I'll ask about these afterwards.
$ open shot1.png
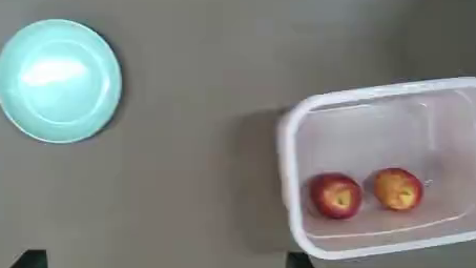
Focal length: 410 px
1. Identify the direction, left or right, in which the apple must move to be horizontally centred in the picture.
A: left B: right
A: left
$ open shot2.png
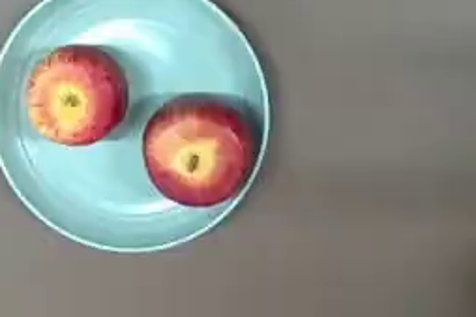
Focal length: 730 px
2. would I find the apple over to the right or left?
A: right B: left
B: left
